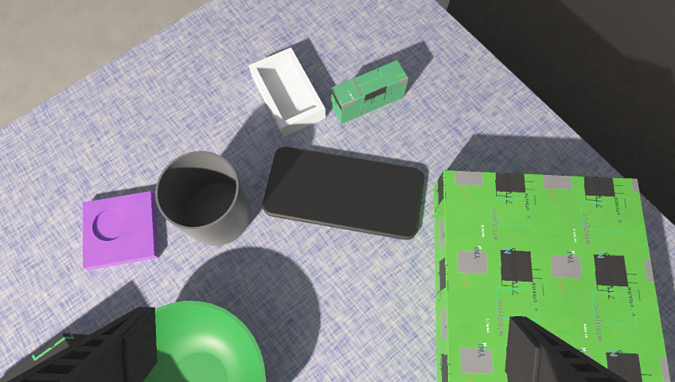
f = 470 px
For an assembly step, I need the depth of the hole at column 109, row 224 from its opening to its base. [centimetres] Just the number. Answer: 0.3
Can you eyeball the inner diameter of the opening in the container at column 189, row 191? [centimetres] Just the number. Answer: 6.4
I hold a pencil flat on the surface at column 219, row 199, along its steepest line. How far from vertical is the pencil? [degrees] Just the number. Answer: 90
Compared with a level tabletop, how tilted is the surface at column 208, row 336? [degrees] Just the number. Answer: 39
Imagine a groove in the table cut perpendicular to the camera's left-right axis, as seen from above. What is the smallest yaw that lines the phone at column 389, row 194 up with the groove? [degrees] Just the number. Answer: 79
